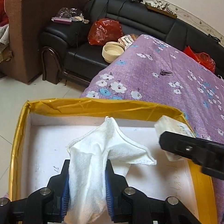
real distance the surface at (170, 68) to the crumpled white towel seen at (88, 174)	0.408 m.
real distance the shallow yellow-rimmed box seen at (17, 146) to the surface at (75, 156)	0.055 m.
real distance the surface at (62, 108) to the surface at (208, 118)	0.349 m.
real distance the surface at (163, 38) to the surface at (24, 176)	1.469 m.
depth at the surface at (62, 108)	0.153 m.
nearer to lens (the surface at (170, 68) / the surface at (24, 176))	The surface at (24, 176).
